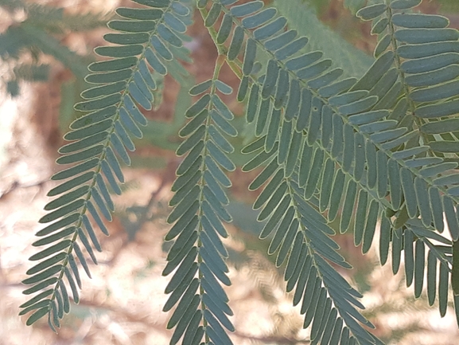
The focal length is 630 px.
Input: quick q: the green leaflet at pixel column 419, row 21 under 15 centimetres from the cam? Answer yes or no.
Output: yes
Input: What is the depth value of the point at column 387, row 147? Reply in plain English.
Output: Depth: 12.0 centimetres.
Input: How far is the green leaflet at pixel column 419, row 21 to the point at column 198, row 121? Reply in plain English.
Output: The distance is about 4.9 centimetres.
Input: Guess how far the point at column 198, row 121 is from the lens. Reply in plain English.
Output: Its depth is about 13.5 centimetres.
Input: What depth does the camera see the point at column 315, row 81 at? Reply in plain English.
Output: Looks like 12.3 centimetres.
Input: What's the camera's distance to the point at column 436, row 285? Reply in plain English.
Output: 13.5 centimetres or so.
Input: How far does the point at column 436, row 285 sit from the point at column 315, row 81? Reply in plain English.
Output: ~5.2 centimetres
